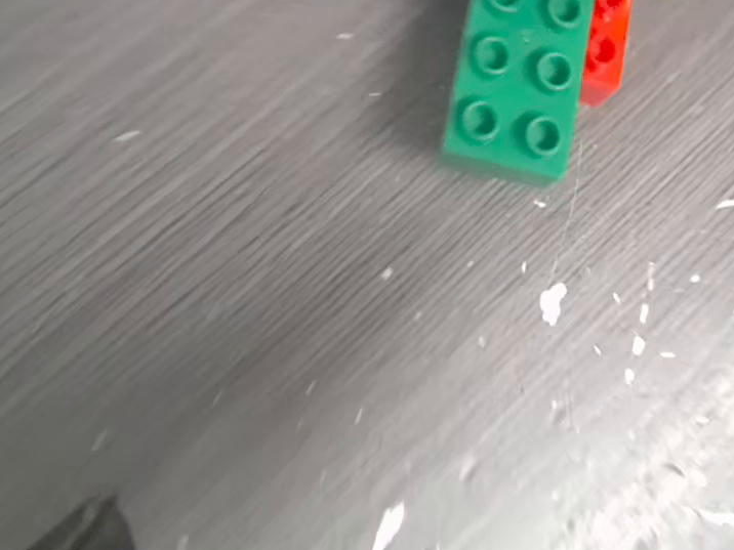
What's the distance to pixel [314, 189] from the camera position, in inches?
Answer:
8.0 inches or so.
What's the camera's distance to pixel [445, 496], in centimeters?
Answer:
I'd estimate 20.1 centimeters.
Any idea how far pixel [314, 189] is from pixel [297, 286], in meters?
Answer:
Close to 0.026 meters.
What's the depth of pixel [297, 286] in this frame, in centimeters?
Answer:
20.3 centimeters.
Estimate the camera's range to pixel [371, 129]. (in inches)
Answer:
Close to 8.0 inches.
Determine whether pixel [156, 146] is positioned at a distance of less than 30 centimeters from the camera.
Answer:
yes
